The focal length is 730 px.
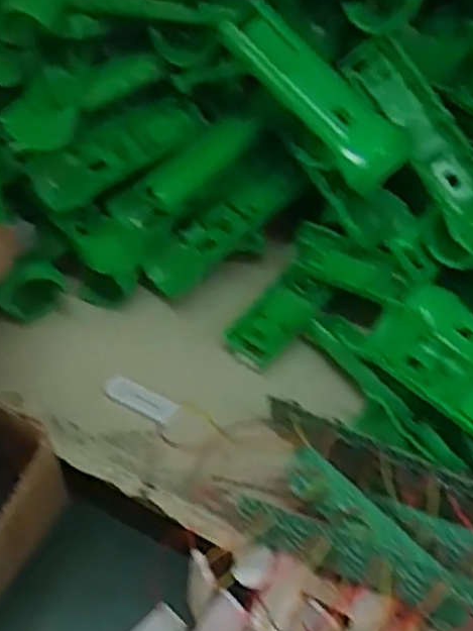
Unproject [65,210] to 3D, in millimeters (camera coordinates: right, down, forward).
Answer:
(-128, -78, 545)

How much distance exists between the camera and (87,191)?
0.550 m

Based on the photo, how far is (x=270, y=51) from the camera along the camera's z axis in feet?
1.693

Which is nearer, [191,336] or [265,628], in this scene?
[265,628]

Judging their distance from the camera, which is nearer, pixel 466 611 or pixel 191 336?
pixel 466 611

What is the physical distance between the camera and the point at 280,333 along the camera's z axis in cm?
55.3

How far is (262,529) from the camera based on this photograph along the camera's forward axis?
1.390 feet

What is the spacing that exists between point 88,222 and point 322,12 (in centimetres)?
23.9

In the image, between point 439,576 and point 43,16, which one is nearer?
point 439,576

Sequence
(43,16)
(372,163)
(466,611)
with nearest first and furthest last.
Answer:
(466,611), (372,163), (43,16)

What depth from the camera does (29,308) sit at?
55.8cm

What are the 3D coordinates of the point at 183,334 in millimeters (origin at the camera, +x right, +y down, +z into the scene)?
(-43, 16, 585)

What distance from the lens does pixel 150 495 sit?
45.4 centimetres

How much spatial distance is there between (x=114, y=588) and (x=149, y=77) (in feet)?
1.237

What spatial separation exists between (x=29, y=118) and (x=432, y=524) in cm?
36.9

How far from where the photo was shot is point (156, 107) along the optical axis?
1.870 ft

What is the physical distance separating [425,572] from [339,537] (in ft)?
0.162

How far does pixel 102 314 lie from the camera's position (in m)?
0.575

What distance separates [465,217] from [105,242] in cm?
26.0

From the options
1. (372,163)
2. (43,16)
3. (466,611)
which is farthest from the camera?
(43,16)

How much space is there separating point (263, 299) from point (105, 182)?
0.149m

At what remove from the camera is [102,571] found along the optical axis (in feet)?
1.528

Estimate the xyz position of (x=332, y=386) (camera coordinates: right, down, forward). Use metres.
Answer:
(0.075, 0.055, 0.566)
